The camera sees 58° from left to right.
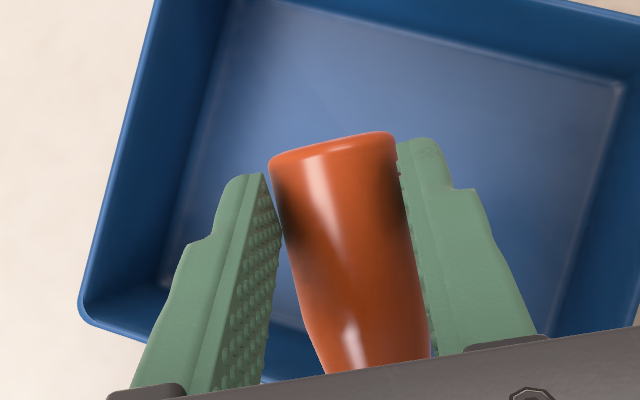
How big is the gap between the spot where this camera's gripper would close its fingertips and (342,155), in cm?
1.4

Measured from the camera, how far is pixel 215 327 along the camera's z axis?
0.327 ft

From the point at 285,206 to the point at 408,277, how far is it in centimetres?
3.7

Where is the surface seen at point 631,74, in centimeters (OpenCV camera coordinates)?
(14.9, -6.0, 27.5)

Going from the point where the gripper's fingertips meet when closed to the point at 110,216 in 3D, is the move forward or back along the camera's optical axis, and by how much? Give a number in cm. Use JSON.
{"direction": "forward", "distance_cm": 9.8}

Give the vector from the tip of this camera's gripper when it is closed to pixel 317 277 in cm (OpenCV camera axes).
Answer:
(-0.5, 2.3, -0.5)

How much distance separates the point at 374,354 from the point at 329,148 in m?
0.054

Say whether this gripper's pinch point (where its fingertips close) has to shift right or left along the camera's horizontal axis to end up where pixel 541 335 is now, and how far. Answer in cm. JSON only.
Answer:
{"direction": "right", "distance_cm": 2.6}

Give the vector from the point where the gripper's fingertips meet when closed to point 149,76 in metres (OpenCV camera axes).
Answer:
(-0.079, -0.051, 0.097)

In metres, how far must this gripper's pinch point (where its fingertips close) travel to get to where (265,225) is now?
0.023

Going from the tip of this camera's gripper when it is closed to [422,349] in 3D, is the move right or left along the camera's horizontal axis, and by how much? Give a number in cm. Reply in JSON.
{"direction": "right", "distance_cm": 2.3}

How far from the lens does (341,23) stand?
30.7 centimetres

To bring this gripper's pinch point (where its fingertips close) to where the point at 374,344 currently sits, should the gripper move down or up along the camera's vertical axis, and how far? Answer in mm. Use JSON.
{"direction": "down", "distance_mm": 40}

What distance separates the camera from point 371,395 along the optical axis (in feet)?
0.204

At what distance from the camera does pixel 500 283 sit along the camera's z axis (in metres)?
0.091

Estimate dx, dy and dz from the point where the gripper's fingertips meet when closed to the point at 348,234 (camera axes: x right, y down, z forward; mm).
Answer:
(3, 11, -10)

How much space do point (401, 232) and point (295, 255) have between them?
2.8cm

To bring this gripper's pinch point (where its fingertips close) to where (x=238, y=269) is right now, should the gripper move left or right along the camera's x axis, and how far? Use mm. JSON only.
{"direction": "left", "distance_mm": 20}

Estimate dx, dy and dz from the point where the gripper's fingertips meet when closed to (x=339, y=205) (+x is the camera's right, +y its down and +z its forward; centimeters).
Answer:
(0.1, 0.4, -1.0)

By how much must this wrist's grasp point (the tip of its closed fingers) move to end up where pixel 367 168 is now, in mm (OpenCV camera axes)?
(8, -5, -9)
